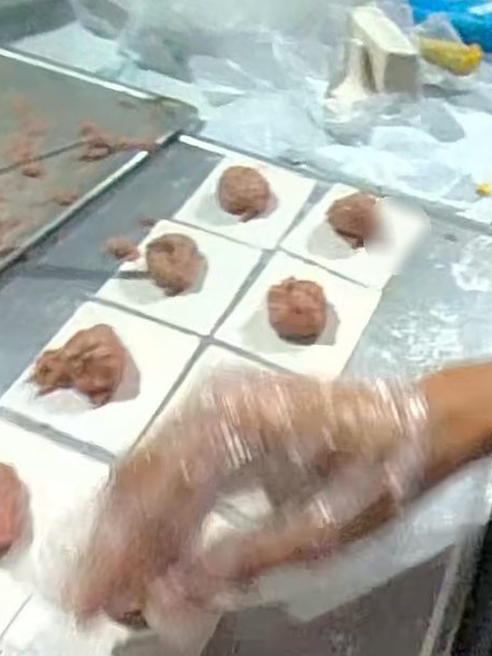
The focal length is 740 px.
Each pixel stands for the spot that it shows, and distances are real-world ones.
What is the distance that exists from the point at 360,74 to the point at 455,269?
8.48 inches

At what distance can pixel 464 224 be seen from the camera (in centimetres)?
50.6

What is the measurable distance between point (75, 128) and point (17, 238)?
0.147 m

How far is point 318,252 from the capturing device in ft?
1.573

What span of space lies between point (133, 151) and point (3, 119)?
12.0 cm

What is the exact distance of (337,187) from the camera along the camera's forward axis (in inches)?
20.69

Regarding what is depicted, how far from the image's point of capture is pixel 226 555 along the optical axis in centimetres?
24.2

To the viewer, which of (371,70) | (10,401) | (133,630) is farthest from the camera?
(371,70)

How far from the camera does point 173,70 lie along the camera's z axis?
655 mm

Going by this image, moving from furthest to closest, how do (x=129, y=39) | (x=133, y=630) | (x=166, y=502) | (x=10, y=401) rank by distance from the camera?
(x=129, y=39) → (x=10, y=401) → (x=133, y=630) → (x=166, y=502)

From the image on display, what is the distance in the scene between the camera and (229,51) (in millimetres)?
613

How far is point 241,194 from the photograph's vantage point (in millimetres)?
498

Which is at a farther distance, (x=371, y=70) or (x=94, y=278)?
(x=371, y=70)

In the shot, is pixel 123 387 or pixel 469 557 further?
pixel 123 387

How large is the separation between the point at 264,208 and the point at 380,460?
0.288 meters

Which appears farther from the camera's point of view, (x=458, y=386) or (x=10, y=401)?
(x=10, y=401)

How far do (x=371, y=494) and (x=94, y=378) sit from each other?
0.609 feet

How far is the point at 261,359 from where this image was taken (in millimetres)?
411

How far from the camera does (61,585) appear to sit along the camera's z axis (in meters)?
0.248

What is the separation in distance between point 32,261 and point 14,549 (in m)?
0.190

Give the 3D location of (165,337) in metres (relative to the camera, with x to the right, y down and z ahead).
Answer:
(-0.045, 0.005, 0.420)

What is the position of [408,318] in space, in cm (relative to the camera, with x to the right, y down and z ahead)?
(9.6, -0.6, 43.8)

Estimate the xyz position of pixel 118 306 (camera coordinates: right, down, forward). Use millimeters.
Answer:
(-74, -13, 435)
